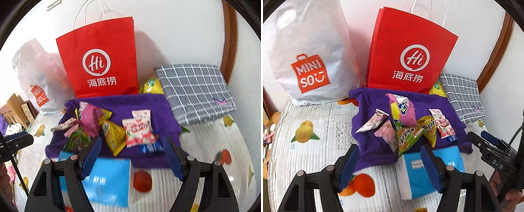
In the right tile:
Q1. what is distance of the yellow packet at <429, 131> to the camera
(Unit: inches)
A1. 10.3 inches.

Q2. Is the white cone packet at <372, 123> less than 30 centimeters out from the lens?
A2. yes

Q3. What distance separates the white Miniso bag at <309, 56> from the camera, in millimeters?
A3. Looks like 159 millimeters.

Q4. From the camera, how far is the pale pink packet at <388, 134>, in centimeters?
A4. About 23.6 centimeters from the camera.

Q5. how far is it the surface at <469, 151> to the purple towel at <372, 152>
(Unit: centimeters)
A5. They're about 31.6 centimeters apart.

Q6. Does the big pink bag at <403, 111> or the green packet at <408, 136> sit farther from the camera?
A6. The big pink bag.

